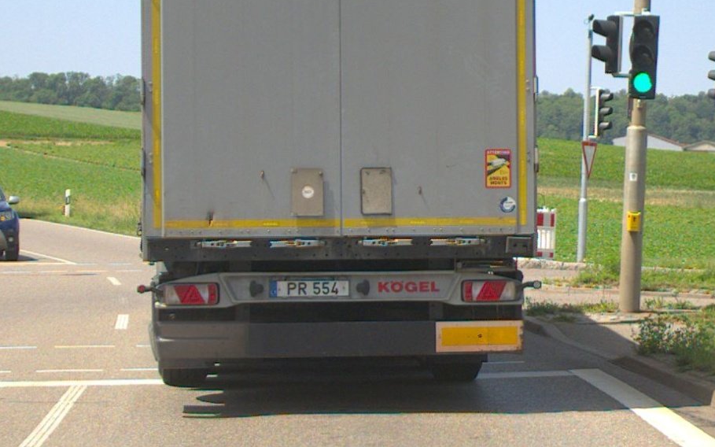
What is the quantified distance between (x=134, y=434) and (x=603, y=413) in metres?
3.16

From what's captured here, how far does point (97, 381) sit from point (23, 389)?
912 mm

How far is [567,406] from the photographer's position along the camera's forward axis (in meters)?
17.8

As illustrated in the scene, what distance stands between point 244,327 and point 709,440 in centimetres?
326

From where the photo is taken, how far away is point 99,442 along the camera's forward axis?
15623 millimetres

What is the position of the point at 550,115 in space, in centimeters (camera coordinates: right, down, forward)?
(121, -67, 1688)

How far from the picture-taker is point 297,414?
56.8ft

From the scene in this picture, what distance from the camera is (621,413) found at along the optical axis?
17356mm

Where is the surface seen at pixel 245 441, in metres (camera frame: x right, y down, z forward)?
(-0.66, 1.27, 15.90)

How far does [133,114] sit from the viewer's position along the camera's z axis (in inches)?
651

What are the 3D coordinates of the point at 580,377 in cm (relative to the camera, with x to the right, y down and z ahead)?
(169, 116, 2044)

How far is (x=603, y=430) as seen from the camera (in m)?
16.4

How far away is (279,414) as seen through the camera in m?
17.5

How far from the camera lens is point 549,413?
17431mm

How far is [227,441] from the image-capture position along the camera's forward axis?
15910 millimetres
